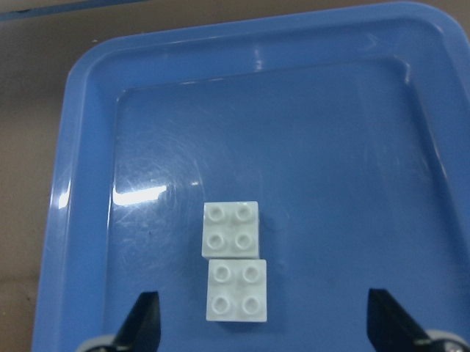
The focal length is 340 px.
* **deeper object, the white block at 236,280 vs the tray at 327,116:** the tray
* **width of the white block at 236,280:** 3.1 cm
